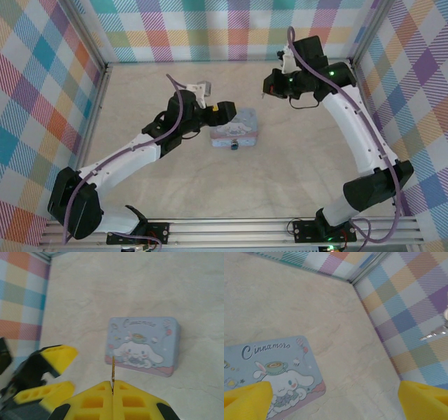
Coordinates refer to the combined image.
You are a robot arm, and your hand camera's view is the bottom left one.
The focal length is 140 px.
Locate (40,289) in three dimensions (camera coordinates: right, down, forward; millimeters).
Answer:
(-385, -260, 752)

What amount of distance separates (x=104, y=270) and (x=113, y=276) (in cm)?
5.5

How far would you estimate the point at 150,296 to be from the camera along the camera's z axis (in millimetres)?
397

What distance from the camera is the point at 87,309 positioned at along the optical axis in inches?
21.03

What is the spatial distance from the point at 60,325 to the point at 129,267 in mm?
379

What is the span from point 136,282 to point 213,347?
27.4cm

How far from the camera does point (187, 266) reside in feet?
1.147

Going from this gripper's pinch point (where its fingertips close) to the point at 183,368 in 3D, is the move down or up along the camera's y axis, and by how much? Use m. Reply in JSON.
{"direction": "down", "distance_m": 0.043}

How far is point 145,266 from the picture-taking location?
41.4 centimetres

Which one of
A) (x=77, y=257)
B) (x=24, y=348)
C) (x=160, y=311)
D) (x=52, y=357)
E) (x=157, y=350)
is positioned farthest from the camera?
(x=24, y=348)

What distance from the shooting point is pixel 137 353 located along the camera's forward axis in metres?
0.328

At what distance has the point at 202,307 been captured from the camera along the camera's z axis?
0.324m

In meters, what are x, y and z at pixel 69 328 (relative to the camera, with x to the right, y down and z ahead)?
(-0.174, -0.034, 0.584)

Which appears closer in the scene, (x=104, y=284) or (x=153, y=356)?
(x=153, y=356)

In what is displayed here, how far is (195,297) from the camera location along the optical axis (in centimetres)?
33.3

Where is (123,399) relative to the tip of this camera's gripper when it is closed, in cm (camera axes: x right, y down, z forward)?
(0.5, -0.3, -2.3)

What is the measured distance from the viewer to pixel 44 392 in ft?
0.517

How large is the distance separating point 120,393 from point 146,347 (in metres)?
0.256

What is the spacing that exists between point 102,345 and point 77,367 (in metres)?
0.148

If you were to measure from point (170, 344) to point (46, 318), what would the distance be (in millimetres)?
614

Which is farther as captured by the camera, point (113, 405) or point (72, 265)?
point (72, 265)

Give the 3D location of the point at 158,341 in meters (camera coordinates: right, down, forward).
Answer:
(0.106, 0.012, 0.301)

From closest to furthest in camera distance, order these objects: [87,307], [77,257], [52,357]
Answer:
[52,357] → [87,307] → [77,257]

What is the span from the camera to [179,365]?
1.118 feet

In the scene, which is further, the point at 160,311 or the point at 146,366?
the point at 160,311

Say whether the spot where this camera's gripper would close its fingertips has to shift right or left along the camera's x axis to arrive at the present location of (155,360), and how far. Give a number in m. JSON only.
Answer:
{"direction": "right", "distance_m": 0.098}

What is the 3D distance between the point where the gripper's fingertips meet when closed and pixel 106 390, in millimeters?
18
